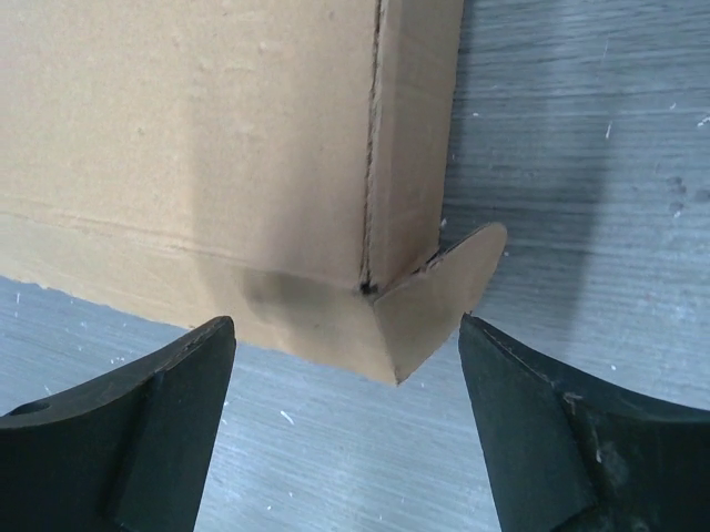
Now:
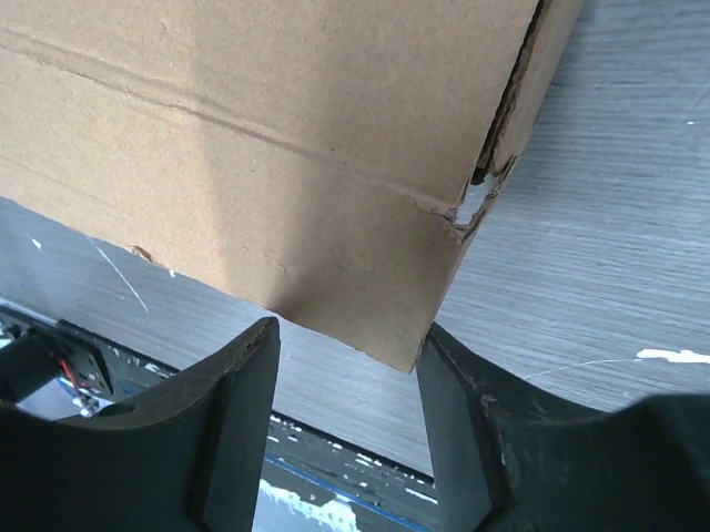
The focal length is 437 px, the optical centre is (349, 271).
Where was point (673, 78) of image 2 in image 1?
[594, 329]
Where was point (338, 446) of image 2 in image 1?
out of view
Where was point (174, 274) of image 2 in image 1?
hidden
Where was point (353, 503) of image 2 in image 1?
out of view
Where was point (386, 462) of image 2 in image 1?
out of view
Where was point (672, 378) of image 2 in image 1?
out of view
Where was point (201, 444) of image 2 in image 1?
on the gripper
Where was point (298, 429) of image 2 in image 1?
out of view
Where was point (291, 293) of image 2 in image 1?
moved
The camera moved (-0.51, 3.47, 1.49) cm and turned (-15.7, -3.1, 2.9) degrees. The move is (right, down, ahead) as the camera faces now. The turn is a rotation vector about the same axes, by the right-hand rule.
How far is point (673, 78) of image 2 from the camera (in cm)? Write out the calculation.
Same point in image 1: (594, 329)
Lens distortion: small
Without the rotation = (594, 329) rotated by (15.7, 3.1, -2.9) degrees = (627, 195)
Shift in y = 195 - 78 = 117 px
Pixels from centre = 195 - 271 = -76 px
Depth = (focal length × move down - pixels from centre × move ahead) / shift = (437 × 3.47 - (-76) × 1.49) / 117 = (1516.39 - (-113.24)) / 117 = 1629.63 / 117 = 13.9 cm
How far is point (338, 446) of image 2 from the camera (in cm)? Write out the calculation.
Same point in image 1: out of view, so can't triangulate
Estimated depth ≈ 33.4 cm
